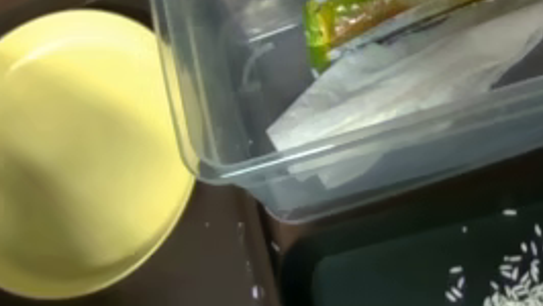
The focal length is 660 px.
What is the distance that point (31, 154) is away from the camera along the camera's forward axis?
43.9 centimetres

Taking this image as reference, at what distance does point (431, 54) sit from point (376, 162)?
79 millimetres

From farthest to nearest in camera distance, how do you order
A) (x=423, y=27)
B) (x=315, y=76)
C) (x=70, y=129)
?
(x=70, y=129)
(x=315, y=76)
(x=423, y=27)

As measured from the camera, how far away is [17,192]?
0.433m

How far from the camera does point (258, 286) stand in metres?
0.380

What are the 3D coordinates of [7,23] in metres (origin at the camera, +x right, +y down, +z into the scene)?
(-0.185, -0.089, 0.470)

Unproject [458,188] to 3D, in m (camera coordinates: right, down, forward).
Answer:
(0.102, 0.020, 0.366)

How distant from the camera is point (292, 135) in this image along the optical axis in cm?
36.3

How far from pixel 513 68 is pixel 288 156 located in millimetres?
163

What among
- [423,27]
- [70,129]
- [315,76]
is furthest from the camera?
[70,129]

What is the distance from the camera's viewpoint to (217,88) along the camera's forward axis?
0.336 meters

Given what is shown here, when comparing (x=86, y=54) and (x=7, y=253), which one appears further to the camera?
(x=86, y=54)

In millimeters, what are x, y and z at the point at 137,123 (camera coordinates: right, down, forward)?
(-85, -18, 426)

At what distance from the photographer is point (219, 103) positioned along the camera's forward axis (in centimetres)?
33.0

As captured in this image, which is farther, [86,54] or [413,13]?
[86,54]

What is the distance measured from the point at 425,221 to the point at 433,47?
0.094 meters

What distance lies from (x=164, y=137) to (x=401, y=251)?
0.161m

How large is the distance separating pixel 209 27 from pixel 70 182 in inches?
5.72

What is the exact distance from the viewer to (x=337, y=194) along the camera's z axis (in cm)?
36.9

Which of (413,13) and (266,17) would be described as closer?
(413,13)

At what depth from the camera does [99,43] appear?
0.448 metres

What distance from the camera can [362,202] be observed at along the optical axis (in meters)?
0.375

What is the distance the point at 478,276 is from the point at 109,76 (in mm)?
262
